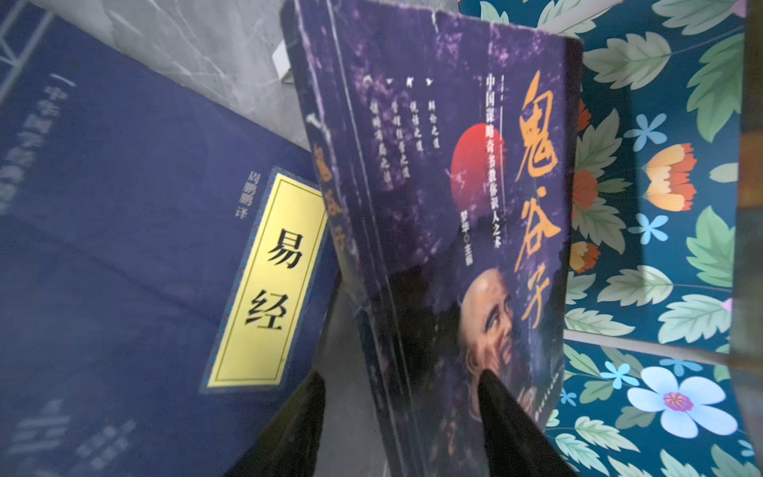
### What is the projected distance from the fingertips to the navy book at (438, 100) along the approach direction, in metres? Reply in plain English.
Along the gripper's pointing direction, the navy book at (438, 100) lies ahead of the fingertips by 0.036m.

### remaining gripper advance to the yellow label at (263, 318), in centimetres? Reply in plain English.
The approach depth from the fingertips to the yellow label at (263, 318) is about 3.4cm.

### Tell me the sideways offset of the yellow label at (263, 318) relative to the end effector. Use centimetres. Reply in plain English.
To line the gripper up with the yellow label at (263, 318), it needs to move 6.2cm left.

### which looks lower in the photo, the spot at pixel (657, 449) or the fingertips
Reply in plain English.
In the photo, the spot at pixel (657, 449) appears lower than the fingertips.

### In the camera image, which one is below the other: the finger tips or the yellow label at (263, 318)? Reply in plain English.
The finger tips appear below the yellow label at (263, 318) in the camera image.

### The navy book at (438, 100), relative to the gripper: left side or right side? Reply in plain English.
The navy book at (438, 100) is positioned to the gripper's right.

